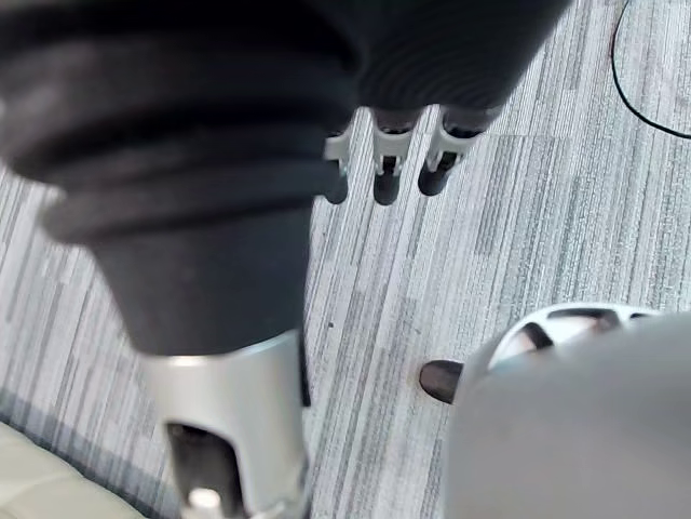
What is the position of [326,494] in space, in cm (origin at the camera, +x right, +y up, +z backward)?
(-1.6, -37.9, -55.1)

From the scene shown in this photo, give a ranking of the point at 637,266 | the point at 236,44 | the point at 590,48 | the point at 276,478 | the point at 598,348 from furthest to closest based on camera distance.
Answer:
the point at 590,48
the point at 637,266
the point at 598,348
the point at 276,478
the point at 236,44

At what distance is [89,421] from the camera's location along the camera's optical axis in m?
0.768

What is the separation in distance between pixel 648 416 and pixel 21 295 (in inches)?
53.96

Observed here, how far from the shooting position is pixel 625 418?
0.386ft

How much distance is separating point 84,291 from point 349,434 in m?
0.792

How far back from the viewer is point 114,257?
0.046 m

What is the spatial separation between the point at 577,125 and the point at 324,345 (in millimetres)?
573

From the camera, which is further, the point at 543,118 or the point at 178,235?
the point at 543,118

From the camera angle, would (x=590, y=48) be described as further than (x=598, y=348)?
Yes

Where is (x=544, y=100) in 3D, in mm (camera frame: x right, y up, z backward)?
(364, 298, -567)

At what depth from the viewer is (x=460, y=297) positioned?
543mm

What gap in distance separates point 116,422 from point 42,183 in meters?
0.905

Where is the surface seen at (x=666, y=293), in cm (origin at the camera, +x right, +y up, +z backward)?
(46.7, -3.2, -45.3)

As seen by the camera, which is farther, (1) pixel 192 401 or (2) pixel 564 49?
(2) pixel 564 49

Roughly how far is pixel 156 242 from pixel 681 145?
28.76 inches

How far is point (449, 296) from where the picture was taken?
54.8 cm

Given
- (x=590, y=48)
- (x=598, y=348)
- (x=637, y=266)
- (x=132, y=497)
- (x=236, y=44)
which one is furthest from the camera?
(x=132, y=497)

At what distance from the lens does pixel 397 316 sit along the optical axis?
571 mm

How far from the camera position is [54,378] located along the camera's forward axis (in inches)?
33.25

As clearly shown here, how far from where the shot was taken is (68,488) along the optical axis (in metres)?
0.637

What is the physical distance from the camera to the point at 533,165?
1.804 ft

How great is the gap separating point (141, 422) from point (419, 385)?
60.4cm
